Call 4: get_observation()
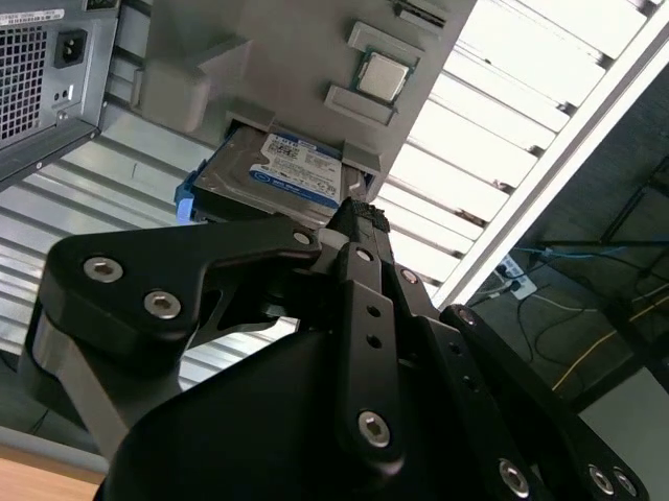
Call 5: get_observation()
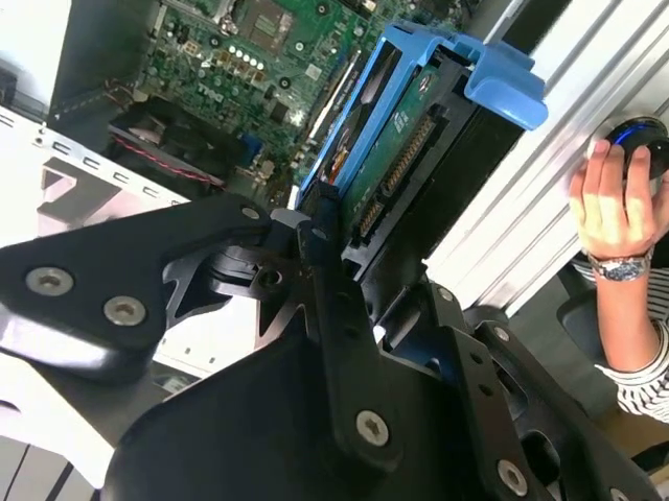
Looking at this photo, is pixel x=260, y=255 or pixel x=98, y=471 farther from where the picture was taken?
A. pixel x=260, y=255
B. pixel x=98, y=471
A
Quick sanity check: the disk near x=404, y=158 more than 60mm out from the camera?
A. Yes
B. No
A
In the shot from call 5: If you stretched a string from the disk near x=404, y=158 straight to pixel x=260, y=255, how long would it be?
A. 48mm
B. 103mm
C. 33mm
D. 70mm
A
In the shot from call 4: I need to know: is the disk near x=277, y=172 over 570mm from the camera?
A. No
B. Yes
A
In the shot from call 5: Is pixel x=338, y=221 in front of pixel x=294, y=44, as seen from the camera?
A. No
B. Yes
B
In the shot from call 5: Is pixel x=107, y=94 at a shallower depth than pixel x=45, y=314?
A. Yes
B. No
B
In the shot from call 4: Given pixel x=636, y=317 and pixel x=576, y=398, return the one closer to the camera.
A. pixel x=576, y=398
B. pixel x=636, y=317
B
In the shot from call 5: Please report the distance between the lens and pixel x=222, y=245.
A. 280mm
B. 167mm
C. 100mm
C
